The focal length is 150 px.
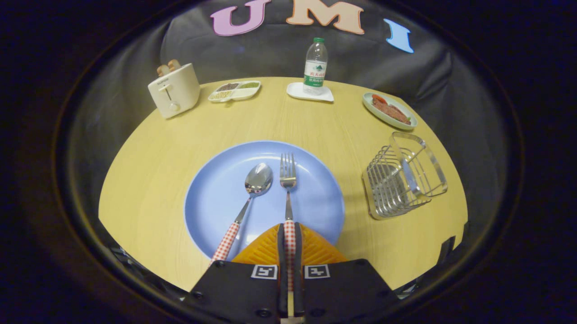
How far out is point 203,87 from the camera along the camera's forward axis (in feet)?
1.592

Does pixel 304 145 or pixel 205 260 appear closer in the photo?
pixel 205 260

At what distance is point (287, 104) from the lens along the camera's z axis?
36.6cm

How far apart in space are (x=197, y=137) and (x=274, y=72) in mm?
518

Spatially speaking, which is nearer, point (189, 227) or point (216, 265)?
point (216, 265)

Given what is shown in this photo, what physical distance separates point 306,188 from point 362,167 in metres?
0.120

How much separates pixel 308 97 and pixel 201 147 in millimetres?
322

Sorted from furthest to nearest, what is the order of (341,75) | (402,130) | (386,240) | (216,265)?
(341,75)
(402,130)
(386,240)
(216,265)

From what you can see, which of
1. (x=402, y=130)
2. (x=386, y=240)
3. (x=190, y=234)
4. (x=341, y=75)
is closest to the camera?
(x=190, y=234)

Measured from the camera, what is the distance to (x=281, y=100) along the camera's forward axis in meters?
0.378

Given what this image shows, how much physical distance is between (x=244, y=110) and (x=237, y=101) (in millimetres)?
74

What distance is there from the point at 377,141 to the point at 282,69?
1.806 ft

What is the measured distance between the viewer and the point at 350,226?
0.180 metres

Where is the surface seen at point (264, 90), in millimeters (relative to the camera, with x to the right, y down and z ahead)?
(-87, -298, 423)

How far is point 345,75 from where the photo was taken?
517 millimetres

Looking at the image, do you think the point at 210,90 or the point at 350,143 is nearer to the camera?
the point at 350,143

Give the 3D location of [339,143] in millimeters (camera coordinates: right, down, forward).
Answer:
(97, -56, 280)

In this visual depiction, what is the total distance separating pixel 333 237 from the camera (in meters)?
0.144

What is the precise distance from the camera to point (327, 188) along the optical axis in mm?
194

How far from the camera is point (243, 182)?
0.214 m

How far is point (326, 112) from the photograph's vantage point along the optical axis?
35.0 cm

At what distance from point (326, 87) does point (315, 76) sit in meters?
0.117

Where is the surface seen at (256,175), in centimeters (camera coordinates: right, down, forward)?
(-5.0, 1.3, 21.2)
